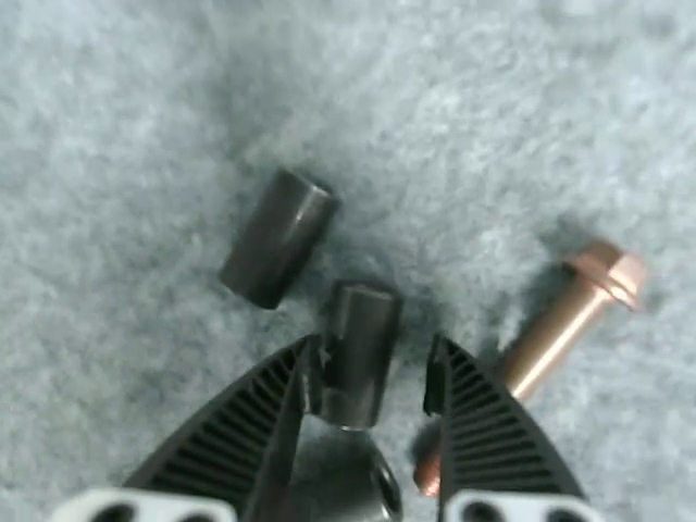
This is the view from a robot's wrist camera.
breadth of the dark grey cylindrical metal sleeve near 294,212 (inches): 0.7
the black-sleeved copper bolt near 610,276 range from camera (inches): 4.2
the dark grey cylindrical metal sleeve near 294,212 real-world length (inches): 1.3
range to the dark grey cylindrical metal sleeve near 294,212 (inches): 4.7
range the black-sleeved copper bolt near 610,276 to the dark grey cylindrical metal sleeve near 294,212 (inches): 2.9
